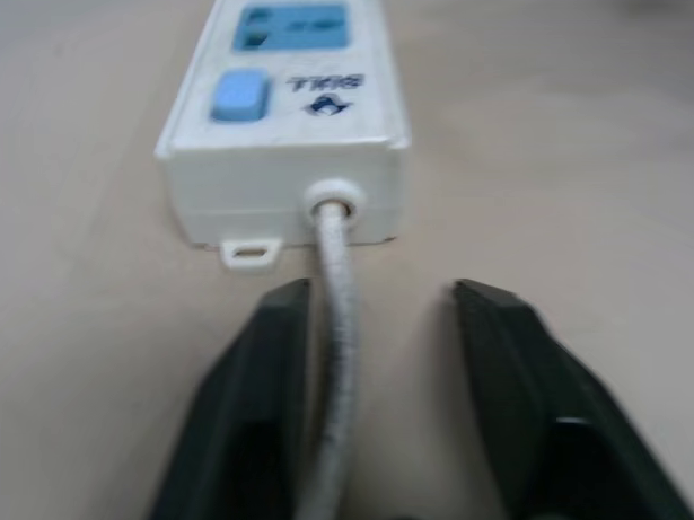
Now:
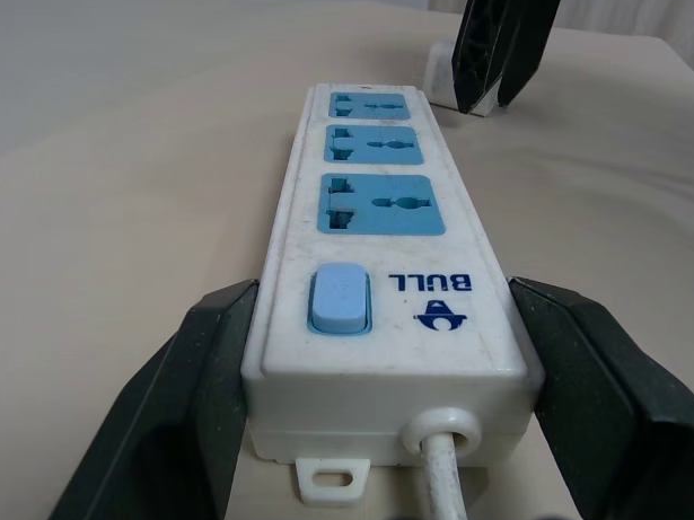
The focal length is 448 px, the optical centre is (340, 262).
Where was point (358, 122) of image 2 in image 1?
out of view
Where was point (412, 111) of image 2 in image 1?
out of view
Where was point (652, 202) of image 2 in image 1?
out of view
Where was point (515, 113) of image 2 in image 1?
out of view
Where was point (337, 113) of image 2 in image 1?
out of view
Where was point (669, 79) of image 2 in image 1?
out of view
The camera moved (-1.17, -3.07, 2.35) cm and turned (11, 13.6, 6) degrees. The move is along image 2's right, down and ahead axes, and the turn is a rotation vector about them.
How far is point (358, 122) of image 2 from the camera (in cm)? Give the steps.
Match in image 1: out of view, so can't triangulate
Estimated depth ~ 17.5 cm
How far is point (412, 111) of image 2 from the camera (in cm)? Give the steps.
Match in image 1: out of view, so can't triangulate
Estimated depth ~ 18.6 cm
